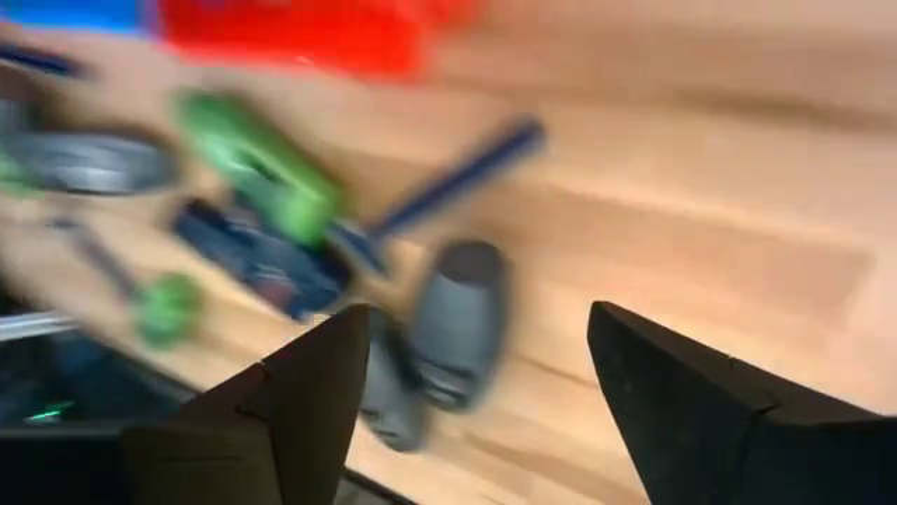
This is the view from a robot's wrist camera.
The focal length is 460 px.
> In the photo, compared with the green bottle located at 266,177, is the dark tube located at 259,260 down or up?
down
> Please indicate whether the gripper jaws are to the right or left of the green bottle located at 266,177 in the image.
right
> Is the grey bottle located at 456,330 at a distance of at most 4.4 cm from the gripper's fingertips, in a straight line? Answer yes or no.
no
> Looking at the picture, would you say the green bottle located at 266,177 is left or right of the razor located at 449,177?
left
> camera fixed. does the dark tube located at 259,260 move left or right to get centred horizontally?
right
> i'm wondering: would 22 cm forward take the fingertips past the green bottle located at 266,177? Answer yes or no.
yes
